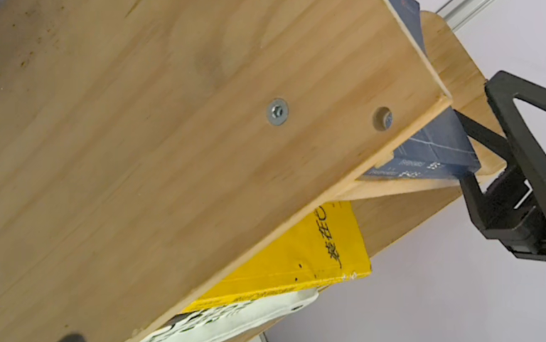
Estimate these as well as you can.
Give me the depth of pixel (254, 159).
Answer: Approximately 20cm.
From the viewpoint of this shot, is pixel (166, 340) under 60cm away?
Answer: Yes.
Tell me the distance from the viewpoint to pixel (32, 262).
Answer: Approximately 27cm.
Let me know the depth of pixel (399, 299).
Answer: Approximately 73cm.
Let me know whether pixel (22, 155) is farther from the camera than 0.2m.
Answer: Yes.
